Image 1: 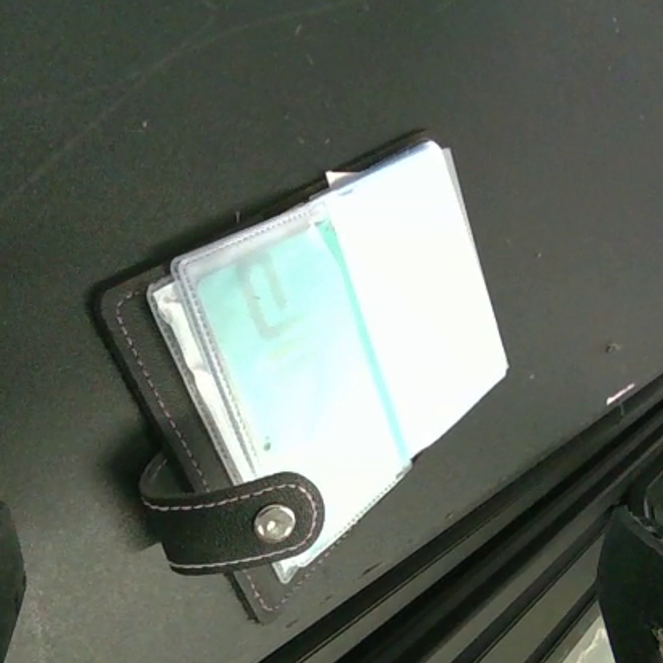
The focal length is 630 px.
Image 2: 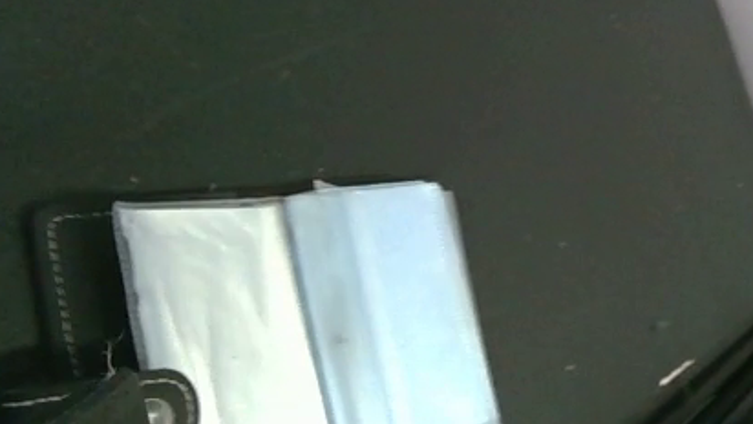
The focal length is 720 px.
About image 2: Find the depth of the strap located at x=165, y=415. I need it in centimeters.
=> 16.1 cm
